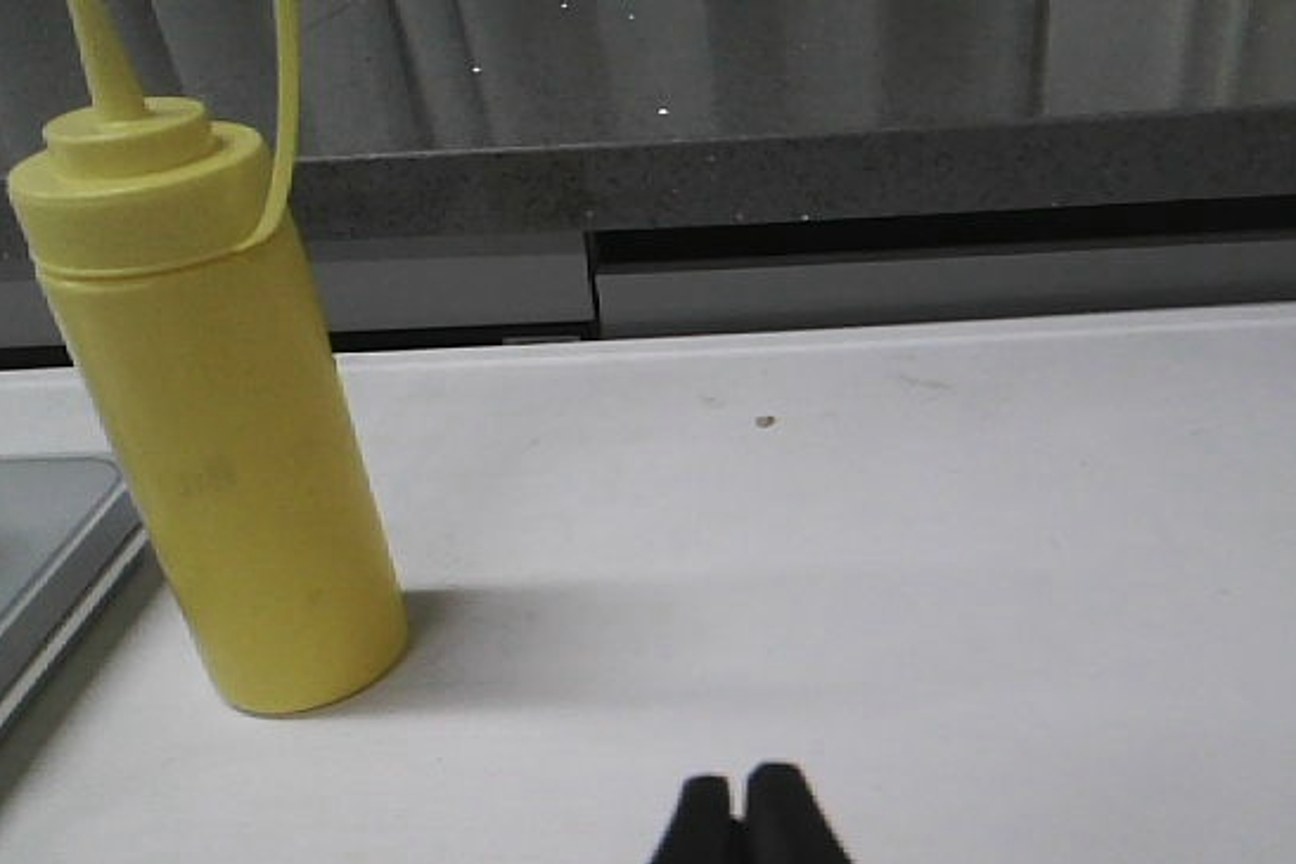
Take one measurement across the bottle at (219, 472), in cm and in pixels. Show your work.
True size ≈ 17.4 cm
Edges: (154, 99), (262, 714)
Size in pixels = √((262 − 154)² + (714 − 99)²) = 624 px
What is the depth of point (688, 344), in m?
0.567
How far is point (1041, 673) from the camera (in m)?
0.356
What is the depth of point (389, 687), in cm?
36.6
